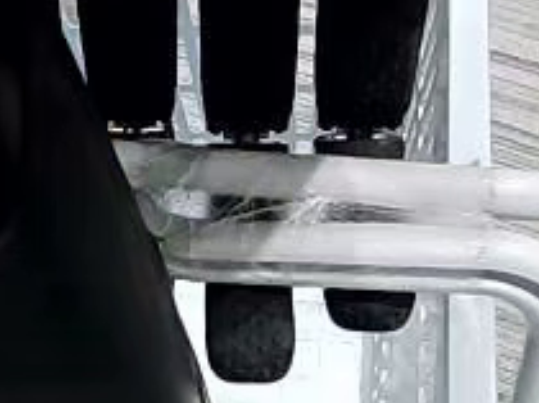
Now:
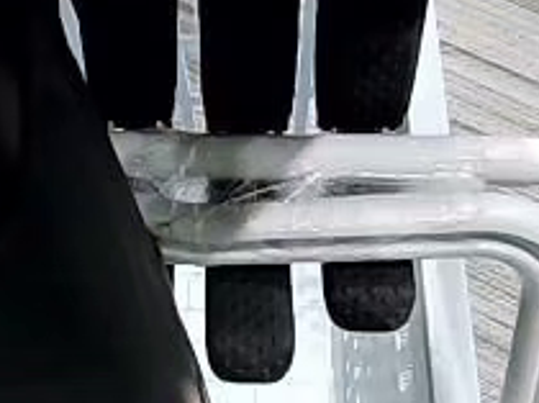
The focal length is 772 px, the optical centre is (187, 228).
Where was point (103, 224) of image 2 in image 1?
on the gripper
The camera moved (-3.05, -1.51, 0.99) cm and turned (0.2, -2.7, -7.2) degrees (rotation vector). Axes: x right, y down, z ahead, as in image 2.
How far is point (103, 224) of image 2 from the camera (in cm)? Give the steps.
In image 1: it moves with the camera, so can't triangulate
Estimated depth ≈ 6.8 cm
